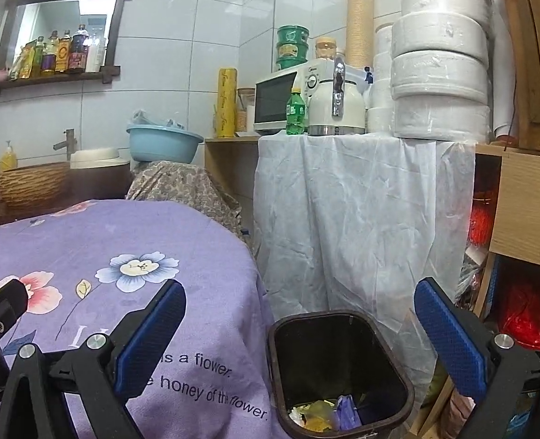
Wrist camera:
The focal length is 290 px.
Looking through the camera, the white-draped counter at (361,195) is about 62.1 cm away.
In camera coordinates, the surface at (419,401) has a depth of 47.9 cm.
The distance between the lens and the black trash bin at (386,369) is 42.8 cm.
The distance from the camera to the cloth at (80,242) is 48.9 cm.
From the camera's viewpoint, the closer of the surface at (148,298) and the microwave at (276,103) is the surface at (148,298).
